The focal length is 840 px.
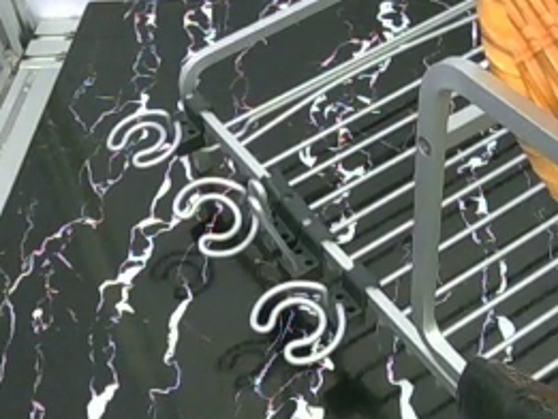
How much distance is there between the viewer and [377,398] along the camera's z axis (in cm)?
46.8

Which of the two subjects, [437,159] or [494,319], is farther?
[494,319]

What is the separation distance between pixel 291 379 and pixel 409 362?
0.07 m

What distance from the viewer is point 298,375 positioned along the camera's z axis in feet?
1.58

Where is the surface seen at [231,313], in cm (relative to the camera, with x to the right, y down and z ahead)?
(-3.0, 6.5, 51.6)

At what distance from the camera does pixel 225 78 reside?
0.67 meters

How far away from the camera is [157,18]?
2.405 feet

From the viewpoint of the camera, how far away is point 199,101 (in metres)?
0.54

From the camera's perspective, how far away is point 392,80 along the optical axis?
649 millimetres

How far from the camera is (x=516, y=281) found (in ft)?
1.69

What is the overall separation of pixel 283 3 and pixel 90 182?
244 millimetres

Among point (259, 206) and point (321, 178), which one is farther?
point (321, 178)

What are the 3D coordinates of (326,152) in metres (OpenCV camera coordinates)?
(0.033, -0.040, 0.604)

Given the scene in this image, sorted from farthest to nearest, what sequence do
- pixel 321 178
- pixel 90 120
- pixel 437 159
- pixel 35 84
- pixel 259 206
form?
pixel 35 84 > pixel 90 120 > pixel 321 178 > pixel 259 206 > pixel 437 159

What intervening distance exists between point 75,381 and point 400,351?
0.20 m

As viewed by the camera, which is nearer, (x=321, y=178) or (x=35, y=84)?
(x=321, y=178)

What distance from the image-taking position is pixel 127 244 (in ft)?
1.84

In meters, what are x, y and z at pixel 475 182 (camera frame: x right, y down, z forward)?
(0.131, -0.017, 0.570)

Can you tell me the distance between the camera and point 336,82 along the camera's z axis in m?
0.64

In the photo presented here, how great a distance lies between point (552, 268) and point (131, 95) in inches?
13.63

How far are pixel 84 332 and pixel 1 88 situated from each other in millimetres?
314

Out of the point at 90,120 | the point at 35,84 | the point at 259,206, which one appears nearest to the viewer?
the point at 259,206

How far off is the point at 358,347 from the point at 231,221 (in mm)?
131
